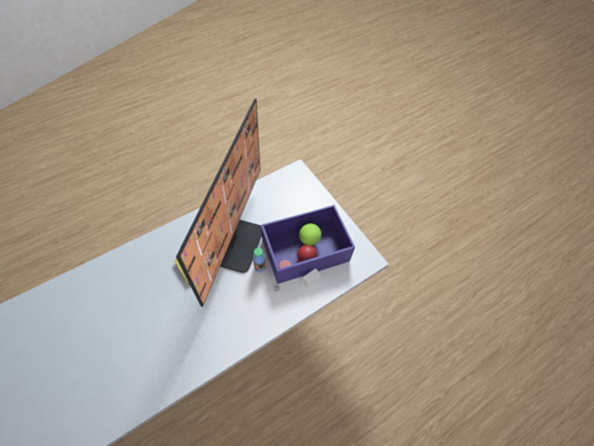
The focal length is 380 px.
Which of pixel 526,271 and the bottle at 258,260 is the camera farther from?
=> Farther: pixel 526,271
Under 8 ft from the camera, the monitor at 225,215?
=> Yes.
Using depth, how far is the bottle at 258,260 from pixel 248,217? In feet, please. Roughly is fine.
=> approx 1 ft
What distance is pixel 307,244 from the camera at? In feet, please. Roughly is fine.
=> Roughly 5 ft from the viewpoint.
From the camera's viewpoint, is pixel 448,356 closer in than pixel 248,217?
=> No.
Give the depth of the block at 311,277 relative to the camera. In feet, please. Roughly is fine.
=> Close to 5 ft.
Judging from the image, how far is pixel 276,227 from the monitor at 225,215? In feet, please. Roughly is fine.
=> I'd say 1 ft.
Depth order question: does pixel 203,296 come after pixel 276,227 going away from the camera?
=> No.
